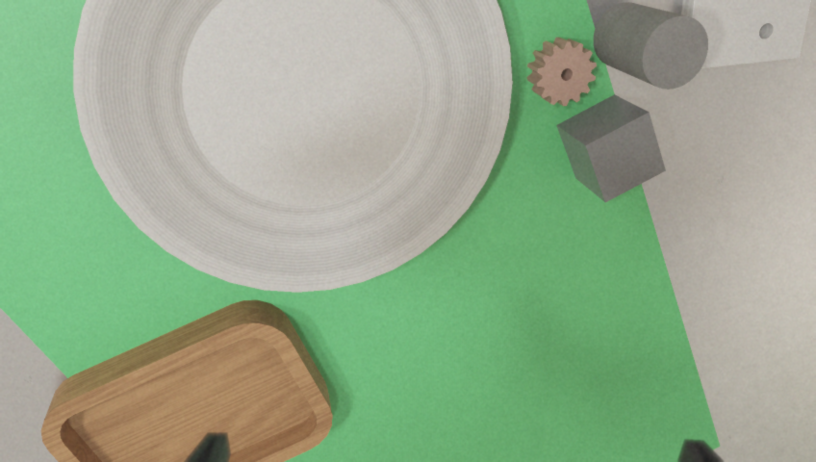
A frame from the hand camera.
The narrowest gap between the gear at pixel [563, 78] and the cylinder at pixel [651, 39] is 0.6 cm.
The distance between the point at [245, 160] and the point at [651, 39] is 19.0 cm.
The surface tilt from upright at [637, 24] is 0°.
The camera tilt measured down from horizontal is 62°.
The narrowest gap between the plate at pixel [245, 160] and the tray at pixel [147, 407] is 1.7 cm.
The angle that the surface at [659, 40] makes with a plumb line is 90°.
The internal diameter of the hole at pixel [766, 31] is 0.8 cm.
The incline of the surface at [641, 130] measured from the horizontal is 0°.
